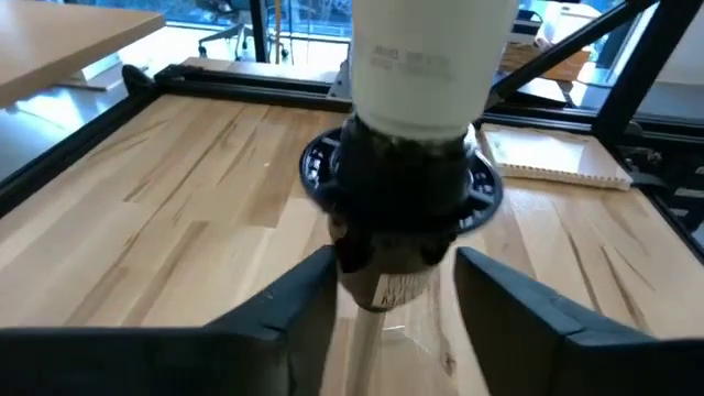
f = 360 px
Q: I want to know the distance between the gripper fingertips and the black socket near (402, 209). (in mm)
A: Distance is 33 mm.
